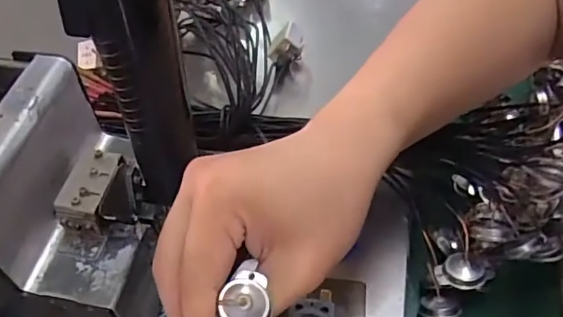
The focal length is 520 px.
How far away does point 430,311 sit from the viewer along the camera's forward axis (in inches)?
13.73

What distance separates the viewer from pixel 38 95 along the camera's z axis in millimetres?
280

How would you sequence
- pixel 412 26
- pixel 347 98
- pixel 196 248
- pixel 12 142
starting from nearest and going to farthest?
1. pixel 196 248
2. pixel 12 142
3. pixel 347 98
4. pixel 412 26

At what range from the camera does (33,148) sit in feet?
0.91

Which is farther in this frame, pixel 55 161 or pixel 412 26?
pixel 412 26

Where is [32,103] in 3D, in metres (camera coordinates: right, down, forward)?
(-0.138, -0.031, 0.276)

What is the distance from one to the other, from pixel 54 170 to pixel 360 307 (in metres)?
0.20

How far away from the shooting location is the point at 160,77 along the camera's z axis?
0.762ft

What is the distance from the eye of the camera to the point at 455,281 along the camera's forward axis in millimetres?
349

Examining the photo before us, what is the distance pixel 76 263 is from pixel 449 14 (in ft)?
0.91

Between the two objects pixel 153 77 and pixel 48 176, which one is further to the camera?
pixel 48 176

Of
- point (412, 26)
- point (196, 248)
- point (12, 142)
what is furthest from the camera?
point (412, 26)

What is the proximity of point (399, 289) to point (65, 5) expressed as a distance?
27.5 centimetres

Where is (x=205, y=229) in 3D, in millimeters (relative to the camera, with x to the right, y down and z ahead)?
(-33, 31, 220)

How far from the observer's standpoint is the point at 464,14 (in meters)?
0.35

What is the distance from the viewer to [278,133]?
40.4 centimetres

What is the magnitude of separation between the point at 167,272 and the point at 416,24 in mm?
223

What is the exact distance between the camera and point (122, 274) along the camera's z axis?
0.28m

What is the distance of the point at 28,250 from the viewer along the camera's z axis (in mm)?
273

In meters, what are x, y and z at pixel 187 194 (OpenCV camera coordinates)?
(-0.044, 0.017, 0.238)

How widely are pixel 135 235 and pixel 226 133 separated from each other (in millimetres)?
136

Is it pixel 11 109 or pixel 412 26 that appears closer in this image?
pixel 11 109

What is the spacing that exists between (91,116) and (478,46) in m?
0.26
